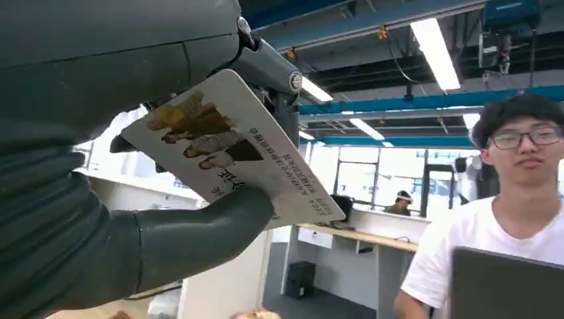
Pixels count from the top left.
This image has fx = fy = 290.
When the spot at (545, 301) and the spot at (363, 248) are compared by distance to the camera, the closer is the spot at (545, 301).
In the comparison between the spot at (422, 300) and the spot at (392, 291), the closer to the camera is the spot at (422, 300).
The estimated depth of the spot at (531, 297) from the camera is 18.6 cm.
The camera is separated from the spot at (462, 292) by 20.8 cm.
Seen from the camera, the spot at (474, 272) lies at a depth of 20.3 cm.
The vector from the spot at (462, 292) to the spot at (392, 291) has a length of 228.3 cm.
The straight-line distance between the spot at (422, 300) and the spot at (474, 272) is 62.8 cm.
